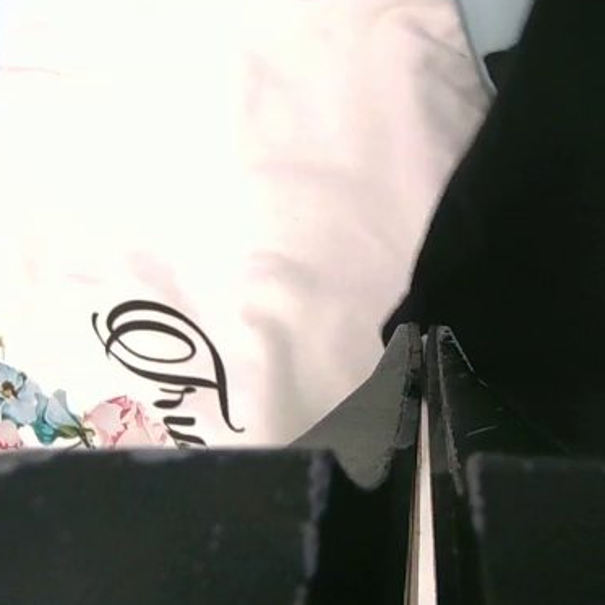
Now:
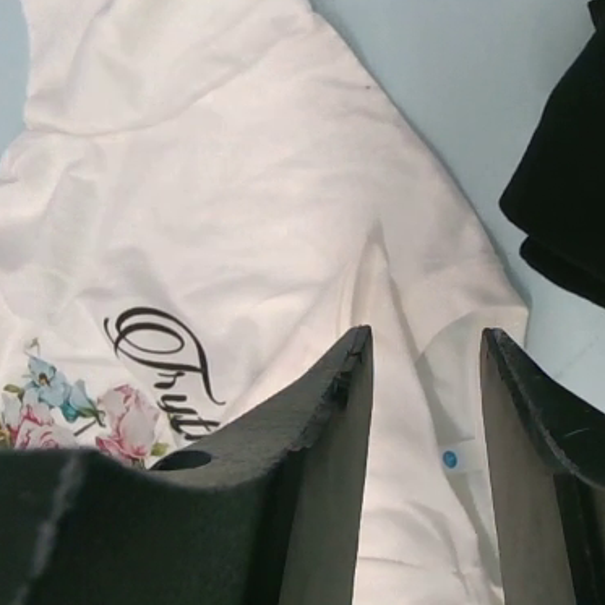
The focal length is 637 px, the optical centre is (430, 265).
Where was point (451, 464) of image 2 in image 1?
hidden
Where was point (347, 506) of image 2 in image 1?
on the gripper
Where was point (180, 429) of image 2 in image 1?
hidden
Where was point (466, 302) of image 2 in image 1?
hidden
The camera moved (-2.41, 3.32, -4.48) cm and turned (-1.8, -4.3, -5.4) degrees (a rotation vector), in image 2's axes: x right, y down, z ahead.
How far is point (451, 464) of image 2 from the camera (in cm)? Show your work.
Same point in image 1: hidden, so can't triangulate
Depth ~ 32.7 cm
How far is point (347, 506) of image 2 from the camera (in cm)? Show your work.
Same point in image 1: it moves with the camera, so can't triangulate
Depth ~ 10.4 cm
